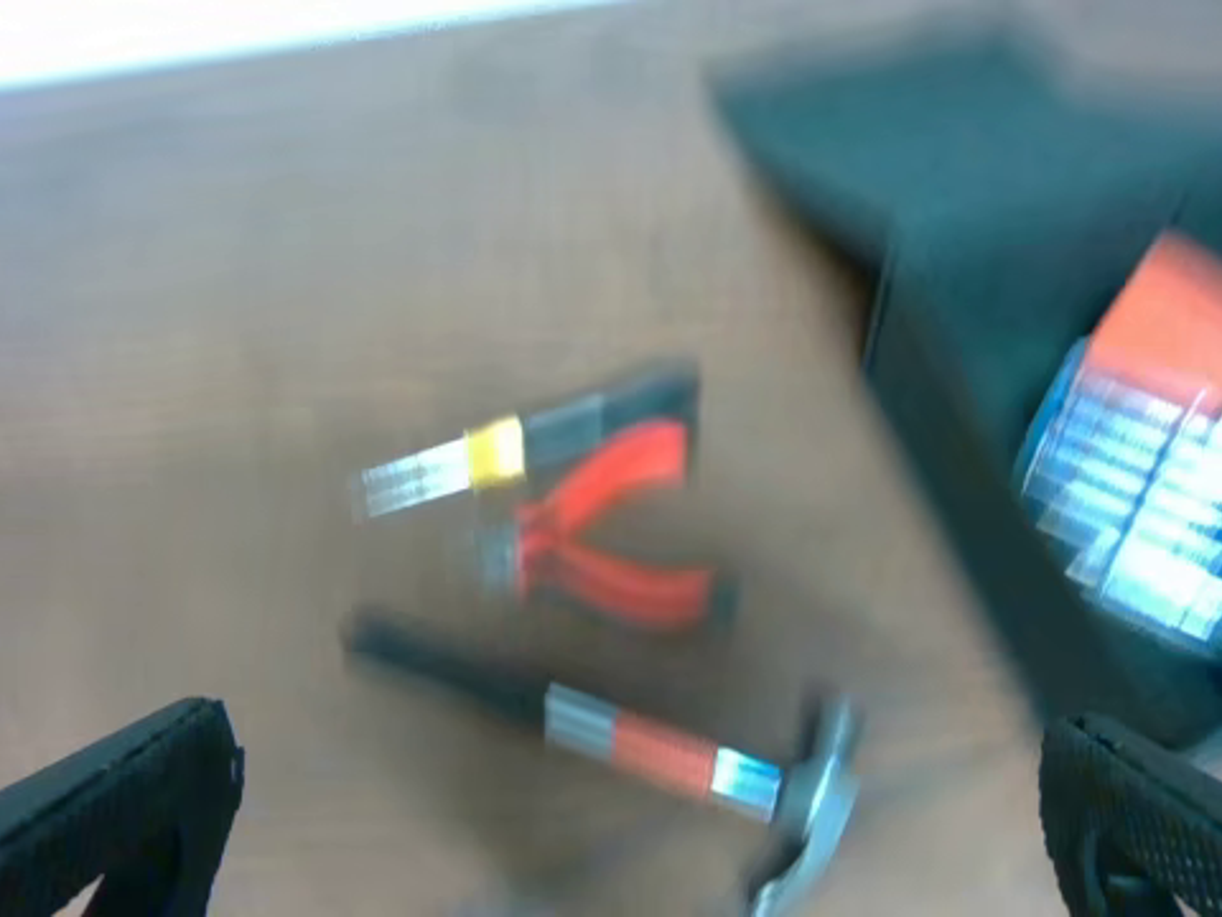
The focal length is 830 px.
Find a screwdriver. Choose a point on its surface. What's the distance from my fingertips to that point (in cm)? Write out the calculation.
Where the fingertips would meet: pixel (635, 752), depth ≈ 9.5 cm
Screwdriver: pixel (520, 444), depth ≈ 34.0 cm
Forward = object depth − fingertip depth = 34.0 − 9.5 = 24.5 cm
Right of the fingertips ≈ -5.0 cm
Down from the fingertips ≈ -4.0 cm
Total distance = √(forward² + right² + down²) = √(24.5² + (-5.0)² + (-4.0)²) = 25.3 cm
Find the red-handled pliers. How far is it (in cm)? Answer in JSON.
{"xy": [650, 597], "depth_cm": 30.2}
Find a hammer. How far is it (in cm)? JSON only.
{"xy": [798, 798], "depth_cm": 24.8}
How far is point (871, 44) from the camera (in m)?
0.48
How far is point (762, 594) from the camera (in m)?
0.30
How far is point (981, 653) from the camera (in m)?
0.28
